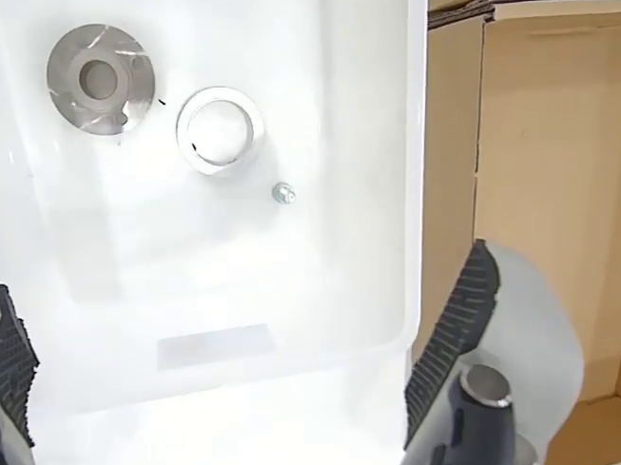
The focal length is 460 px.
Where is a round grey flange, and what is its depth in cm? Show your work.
Position in the image: (97, 72)
Opposite edges: (101, 24), (101, 135)
Size in the image = 135 - 24 = 111 px
Actual size ≈ 5.6 cm
Depth = focal length × actual size / size in the image = 460 × 5.6 / 111 = 23.2 cm
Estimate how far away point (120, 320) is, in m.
0.298
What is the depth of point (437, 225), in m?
0.278
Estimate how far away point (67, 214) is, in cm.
27.0
